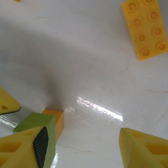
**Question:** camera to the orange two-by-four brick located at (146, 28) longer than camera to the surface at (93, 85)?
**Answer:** No

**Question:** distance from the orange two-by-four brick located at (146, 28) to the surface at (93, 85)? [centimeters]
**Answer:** 9.3 cm

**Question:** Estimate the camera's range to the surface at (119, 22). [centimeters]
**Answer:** 16.2 cm

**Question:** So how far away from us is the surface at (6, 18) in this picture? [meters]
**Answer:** 0.182 m

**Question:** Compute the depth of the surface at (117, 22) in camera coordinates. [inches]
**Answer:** 6.4 in

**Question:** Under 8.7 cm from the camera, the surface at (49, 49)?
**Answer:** No

